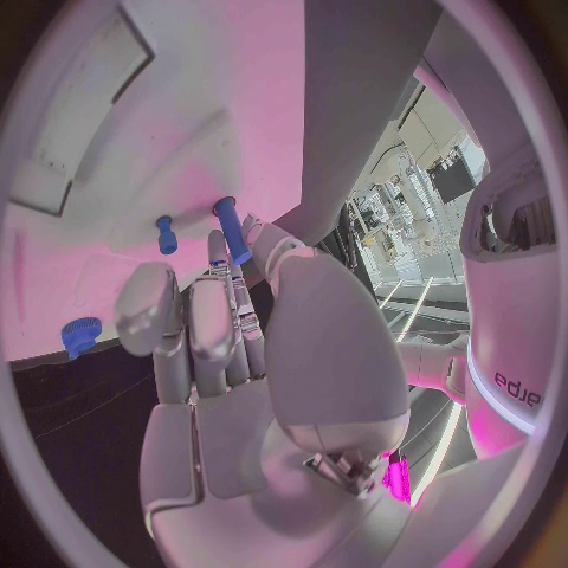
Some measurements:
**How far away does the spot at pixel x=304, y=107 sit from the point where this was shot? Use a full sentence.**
The spot at pixel x=304, y=107 lies at roughly 3.3 in from the camera.

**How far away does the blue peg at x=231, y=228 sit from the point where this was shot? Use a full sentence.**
The blue peg at x=231, y=228 lies at roughly 4.6 in from the camera.

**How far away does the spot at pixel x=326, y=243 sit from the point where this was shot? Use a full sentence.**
The spot at pixel x=326, y=243 lies at roughly 26.5 in from the camera.

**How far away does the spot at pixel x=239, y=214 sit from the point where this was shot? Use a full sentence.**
The spot at pixel x=239, y=214 lies at roughly 6.1 in from the camera.

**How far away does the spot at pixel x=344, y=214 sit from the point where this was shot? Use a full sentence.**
The spot at pixel x=344, y=214 lies at roughly 22.6 in from the camera.

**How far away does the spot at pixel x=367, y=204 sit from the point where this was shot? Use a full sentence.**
The spot at pixel x=367, y=204 lies at roughly 115.9 in from the camera.

